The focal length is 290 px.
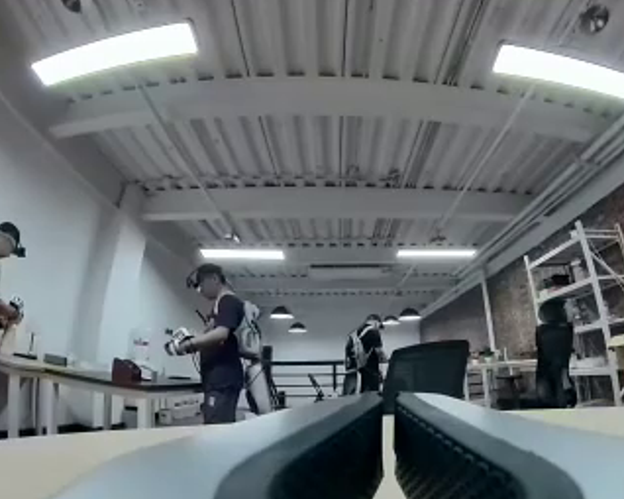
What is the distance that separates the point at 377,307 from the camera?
511.1cm

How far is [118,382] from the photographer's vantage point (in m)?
1.592

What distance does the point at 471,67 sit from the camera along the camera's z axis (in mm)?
1957

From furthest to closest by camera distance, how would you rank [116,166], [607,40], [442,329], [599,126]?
[442,329]
[116,166]
[599,126]
[607,40]

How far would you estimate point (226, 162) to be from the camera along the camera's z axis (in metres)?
3.393

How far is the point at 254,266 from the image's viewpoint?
5.438 m

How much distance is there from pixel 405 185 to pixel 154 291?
157.18 inches

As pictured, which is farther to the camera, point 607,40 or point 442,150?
point 442,150

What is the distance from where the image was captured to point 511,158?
287.0 cm

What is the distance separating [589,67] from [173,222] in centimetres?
529.9

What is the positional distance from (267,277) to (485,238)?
12.987ft

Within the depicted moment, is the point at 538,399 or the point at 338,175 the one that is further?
the point at 338,175

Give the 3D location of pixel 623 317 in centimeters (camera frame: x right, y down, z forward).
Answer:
(294.6, 67.9, 182.9)

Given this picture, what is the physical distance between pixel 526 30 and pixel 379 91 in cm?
127.3

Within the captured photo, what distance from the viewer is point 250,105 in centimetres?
228.4

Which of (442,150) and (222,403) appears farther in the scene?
(442,150)

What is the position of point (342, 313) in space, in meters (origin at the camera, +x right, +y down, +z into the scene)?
(0.514, 1.130, 5.145)

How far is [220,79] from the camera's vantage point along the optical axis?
233.0 centimetres

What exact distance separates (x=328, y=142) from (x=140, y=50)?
6.380 feet

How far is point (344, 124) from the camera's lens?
9.053ft

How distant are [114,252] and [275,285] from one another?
8.912 ft

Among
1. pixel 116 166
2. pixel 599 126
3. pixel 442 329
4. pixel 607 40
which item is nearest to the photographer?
pixel 607 40

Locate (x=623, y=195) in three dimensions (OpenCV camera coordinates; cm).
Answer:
(314.7, -59.2, 197.2)
